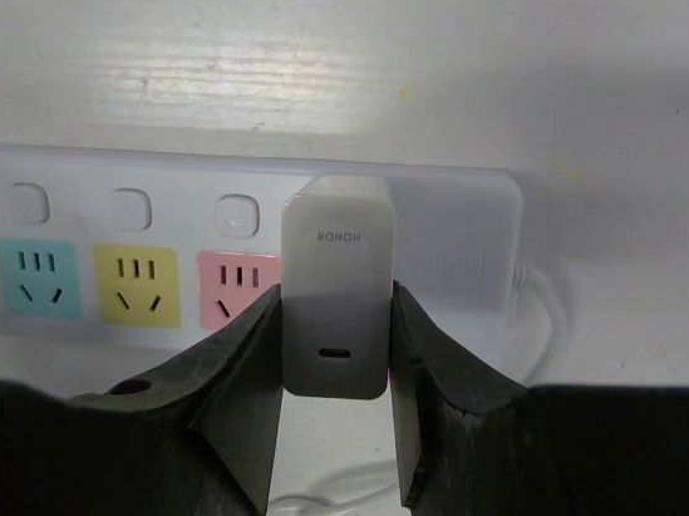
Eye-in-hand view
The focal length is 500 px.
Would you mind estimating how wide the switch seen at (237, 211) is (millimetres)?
15 millimetres wide.
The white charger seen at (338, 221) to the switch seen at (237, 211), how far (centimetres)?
My estimate is 6.7 centimetres.
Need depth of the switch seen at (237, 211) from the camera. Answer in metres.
Somewhere near 0.179 metres.
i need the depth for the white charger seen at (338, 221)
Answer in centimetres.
12.4 centimetres or so.
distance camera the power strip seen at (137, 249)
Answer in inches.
That's 7.3 inches.
